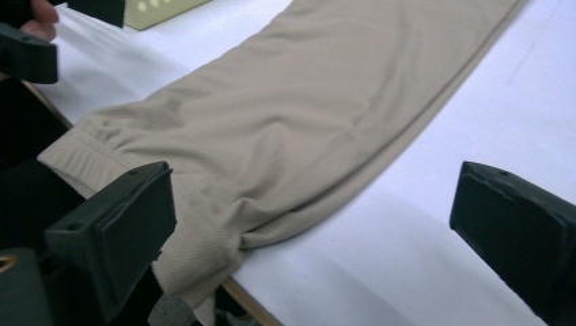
<question>Can you measure the garment at pixel (306, 107) to pixel (269, 44) in cm?</question>
<answer>about 10.3 centimeters</answer>
<question>What's the depth of the garment at pixel (306, 107) in this frame in cm?</question>
<answer>about 20.3 centimeters</answer>
<question>Is the camera closer to pixel (294, 207) than to pixel (269, 44)?</question>
<answer>yes</answer>
<question>What's the distance to pixel (296, 93) from the camera position in cm?</question>
<answer>about 21.6 centimeters</answer>
<question>Let me check the distance from pixel (280, 23) to pixel (446, 61). (in cm)</question>
<answer>about 15.8 centimeters</answer>
<question>As seen in the photo, which lies farther from the camera: pixel (559, 26) or pixel (159, 159)?</question>
<answer>pixel (559, 26)</answer>
